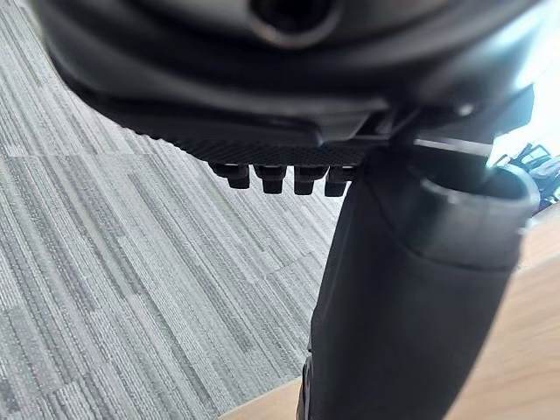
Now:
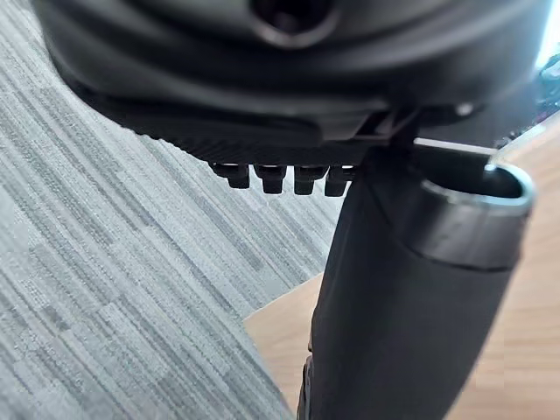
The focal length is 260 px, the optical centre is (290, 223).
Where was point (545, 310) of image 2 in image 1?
out of view
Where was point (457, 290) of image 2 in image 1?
on the gripper
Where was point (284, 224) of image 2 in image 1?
[280, 301]
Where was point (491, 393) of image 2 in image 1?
out of view
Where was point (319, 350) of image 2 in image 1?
on the gripper
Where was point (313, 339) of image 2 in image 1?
on the gripper
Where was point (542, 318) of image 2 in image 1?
out of view
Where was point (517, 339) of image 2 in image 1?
out of view
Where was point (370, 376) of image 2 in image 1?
on the gripper
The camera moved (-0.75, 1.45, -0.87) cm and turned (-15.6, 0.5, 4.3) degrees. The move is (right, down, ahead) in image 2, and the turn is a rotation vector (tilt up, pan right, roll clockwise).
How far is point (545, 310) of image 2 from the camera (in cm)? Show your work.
In image 1: out of view, so can't triangulate
Depth: about 16.5 cm
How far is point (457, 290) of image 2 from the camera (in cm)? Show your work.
In image 1: it moves with the camera, so can't triangulate
Depth: about 4.4 cm
